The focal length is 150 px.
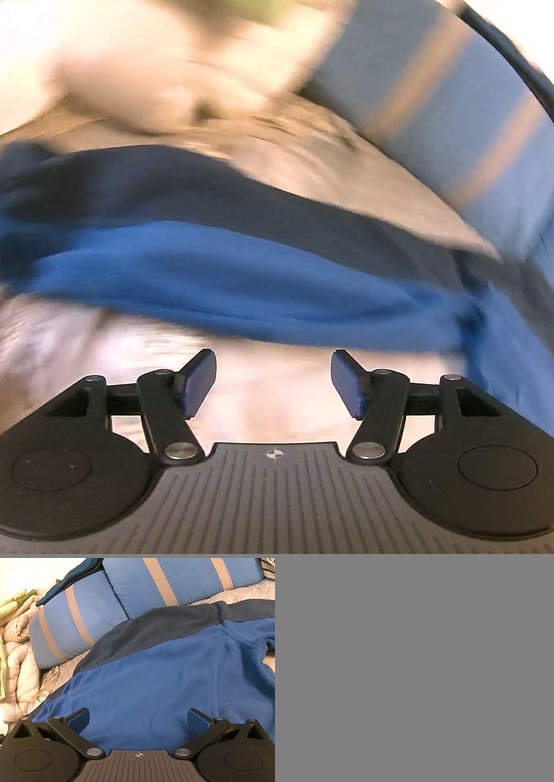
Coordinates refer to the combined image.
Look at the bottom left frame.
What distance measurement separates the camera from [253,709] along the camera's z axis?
0.445 ft

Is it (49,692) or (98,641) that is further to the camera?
(49,692)

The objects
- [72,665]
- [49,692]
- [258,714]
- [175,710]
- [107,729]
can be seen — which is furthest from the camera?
[72,665]

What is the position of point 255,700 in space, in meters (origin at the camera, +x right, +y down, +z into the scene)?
(0.145, 0.037, 0.143)

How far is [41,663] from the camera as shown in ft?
2.30

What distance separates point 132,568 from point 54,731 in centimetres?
55.4

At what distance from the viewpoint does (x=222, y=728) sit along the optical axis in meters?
0.07

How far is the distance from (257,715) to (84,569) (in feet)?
2.34

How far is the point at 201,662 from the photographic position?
232 millimetres

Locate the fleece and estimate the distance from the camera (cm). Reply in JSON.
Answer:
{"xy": [161, 677], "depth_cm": 27.4}

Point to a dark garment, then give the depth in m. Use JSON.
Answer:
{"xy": [85, 567], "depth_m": 0.509}

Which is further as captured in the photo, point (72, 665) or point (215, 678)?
point (72, 665)

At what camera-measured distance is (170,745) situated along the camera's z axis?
165mm

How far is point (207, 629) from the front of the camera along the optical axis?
0.29 metres

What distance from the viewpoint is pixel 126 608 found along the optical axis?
544 millimetres

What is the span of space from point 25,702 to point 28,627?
41.7cm

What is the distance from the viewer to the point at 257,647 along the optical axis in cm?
16.7

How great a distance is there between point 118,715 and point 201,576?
1.577 ft

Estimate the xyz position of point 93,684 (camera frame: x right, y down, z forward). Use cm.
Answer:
(-11.4, 3.6, 37.9)
